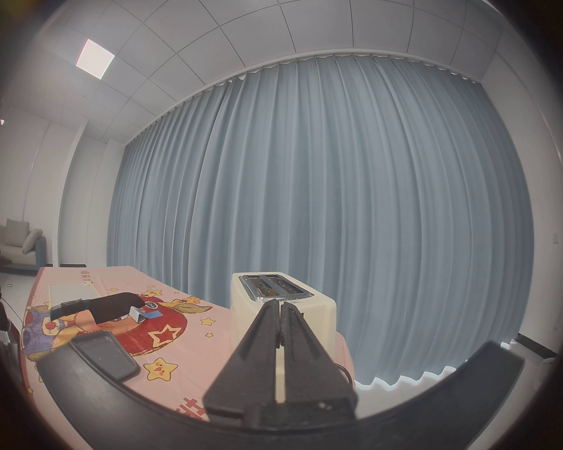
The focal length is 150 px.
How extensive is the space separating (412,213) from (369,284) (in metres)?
0.474

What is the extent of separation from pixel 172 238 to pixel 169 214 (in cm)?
24.0

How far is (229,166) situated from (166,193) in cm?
84.9

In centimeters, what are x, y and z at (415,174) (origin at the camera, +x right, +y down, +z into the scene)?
(78.6, -29.4, 69.5)

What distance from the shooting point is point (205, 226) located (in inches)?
44.29

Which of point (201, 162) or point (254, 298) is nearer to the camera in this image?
point (254, 298)

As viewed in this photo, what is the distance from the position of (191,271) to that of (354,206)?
1.247m

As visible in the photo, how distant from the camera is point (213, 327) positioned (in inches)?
12.63

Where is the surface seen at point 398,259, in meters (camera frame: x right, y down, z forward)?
(0.636, 0.193, 0.702)

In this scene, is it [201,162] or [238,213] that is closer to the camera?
[238,213]

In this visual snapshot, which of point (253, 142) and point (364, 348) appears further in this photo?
point (253, 142)

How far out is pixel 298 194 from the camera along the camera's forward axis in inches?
35.94

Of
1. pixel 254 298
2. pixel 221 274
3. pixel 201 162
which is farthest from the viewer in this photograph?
pixel 201 162

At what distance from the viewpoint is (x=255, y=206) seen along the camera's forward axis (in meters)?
0.997

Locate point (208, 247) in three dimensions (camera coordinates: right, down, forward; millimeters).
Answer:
(-550, 175, 1063)

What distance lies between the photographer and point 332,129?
2.941ft

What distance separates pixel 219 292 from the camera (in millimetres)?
1031

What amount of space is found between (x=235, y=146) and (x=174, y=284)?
1324mm

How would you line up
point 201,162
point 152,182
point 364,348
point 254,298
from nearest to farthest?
point 254,298
point 364,348
point 201,162
point 152,182

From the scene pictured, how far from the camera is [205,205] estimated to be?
44.48 inches

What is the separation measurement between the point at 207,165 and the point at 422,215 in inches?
61.65

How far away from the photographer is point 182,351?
0.213 meters

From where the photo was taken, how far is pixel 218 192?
3.578 feet
